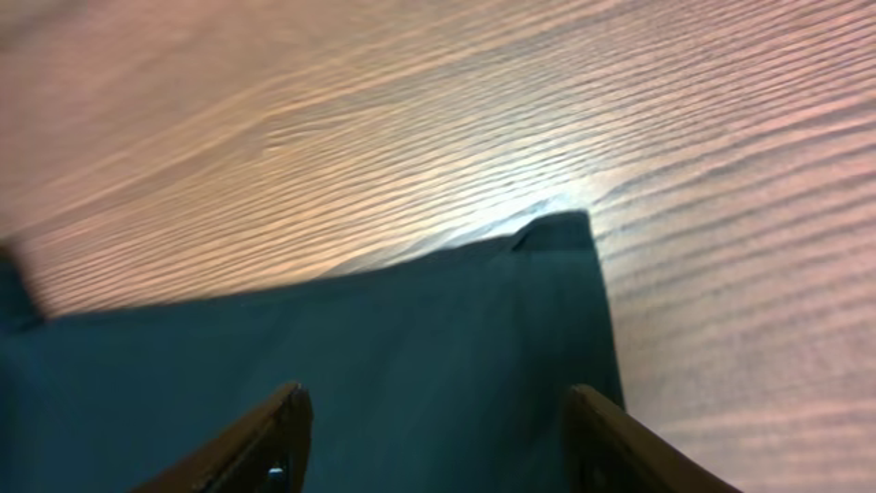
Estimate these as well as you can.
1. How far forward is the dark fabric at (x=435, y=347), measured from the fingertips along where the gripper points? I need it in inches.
4.8 in.
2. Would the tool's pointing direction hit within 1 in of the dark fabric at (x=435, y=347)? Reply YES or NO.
NO.
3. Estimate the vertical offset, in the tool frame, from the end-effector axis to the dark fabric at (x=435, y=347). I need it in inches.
3.1 in down.
